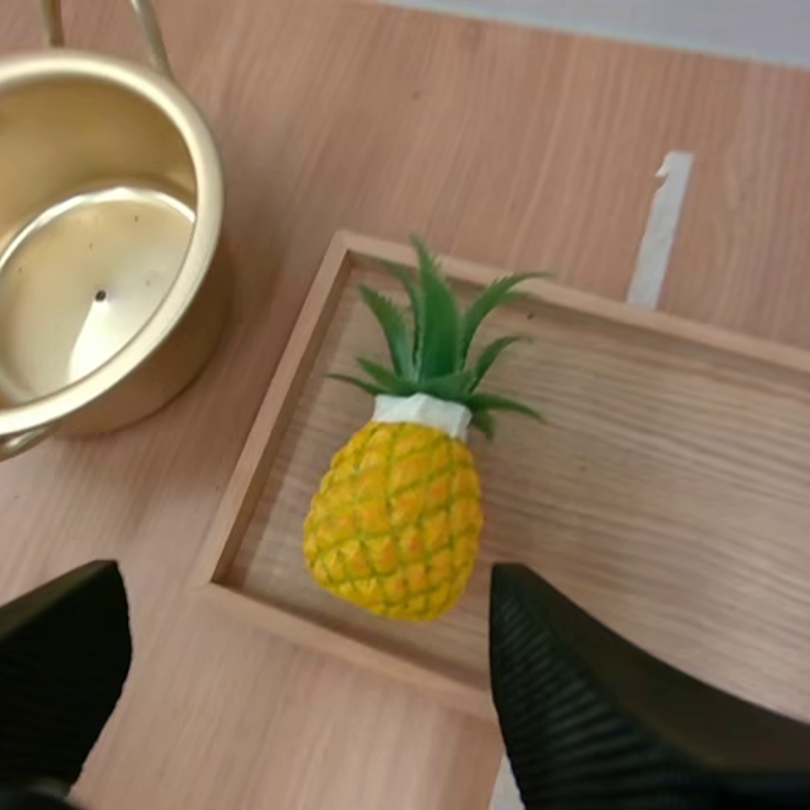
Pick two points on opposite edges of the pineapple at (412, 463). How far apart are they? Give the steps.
Actual size ≈ 10.4 cm
Edge pixels: (364, 608), (464, 310)
Size in pixels = √((464 - 364)² + (608 - 310)²) = 314 px
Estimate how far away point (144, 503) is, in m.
0.28
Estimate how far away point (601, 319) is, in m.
0.25
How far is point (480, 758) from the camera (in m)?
0.23
